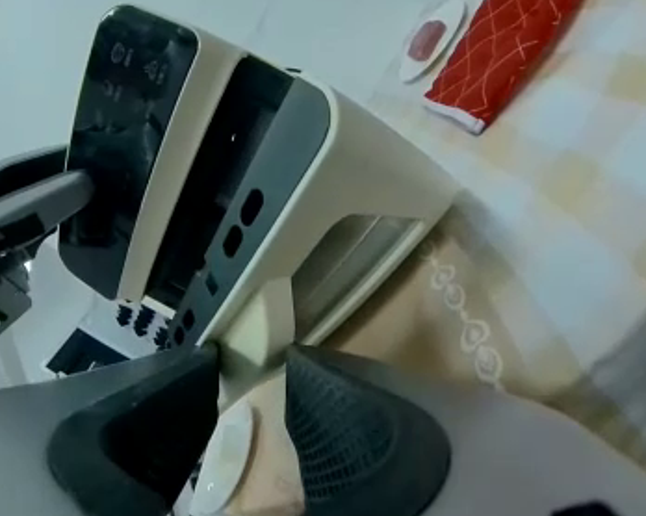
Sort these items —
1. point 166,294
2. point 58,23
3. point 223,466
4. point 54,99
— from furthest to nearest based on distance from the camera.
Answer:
1. point 54,99
2. point 58,23
3. point 223,466
4. point 166,294

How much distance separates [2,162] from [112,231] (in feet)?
0.42

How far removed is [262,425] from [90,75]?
15.13 inches

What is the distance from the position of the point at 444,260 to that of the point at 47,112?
1004 millimetres

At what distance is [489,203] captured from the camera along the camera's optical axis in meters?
0.18

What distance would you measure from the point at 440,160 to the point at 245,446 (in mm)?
369

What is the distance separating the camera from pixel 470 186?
0.20 metres

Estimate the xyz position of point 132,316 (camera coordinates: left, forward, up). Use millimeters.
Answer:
(2559, 3329, -914)

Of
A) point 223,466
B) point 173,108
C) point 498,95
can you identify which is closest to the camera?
point 173,108

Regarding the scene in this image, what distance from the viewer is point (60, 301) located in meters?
2.74

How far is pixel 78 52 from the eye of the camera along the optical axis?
419mm

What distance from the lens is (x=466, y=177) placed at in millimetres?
211

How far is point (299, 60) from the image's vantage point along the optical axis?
520mm

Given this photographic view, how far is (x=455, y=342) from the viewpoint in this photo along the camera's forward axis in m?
0.17

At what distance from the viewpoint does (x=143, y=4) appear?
39.1cm

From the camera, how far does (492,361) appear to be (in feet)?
0.46

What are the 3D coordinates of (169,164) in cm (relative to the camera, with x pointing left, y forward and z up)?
(9.8, 15.6, 5.9)

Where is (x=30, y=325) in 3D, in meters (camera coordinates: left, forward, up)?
(3.536, 2.357, -1.066)

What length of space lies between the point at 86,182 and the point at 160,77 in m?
0.10

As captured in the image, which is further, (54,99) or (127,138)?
(54,99)

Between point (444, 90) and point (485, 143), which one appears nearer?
point (485, 143)

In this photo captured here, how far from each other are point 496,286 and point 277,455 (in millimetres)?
247

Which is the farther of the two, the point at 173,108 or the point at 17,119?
the point at 17,119
